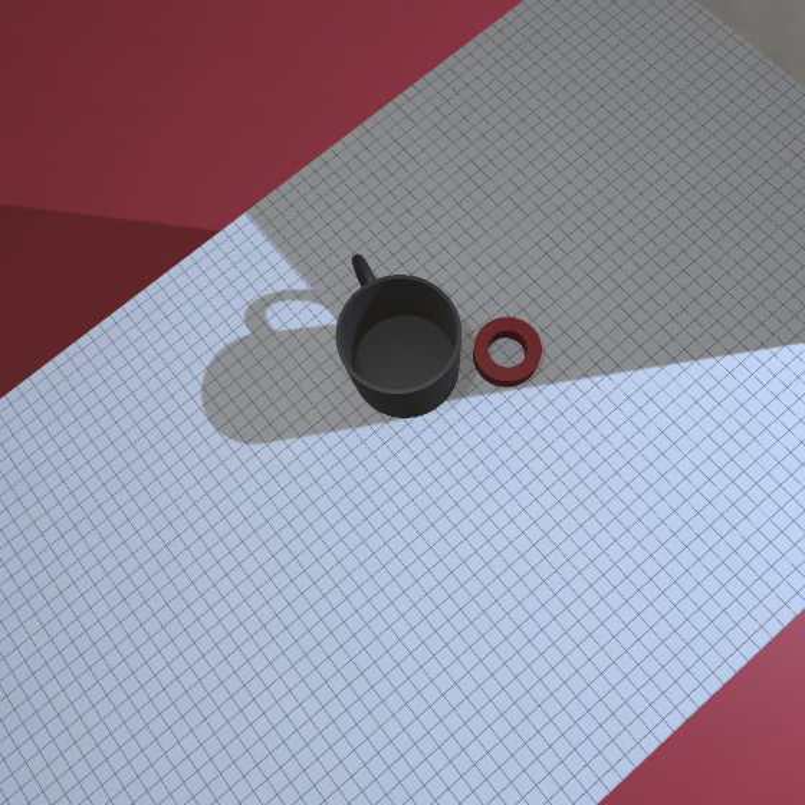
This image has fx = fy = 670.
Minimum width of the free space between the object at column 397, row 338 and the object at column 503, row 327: 12 mm
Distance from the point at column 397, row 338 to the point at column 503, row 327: 90 mm
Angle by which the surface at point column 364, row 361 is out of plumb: 90°
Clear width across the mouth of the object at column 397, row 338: 87 mm
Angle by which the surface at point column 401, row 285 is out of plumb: 1°
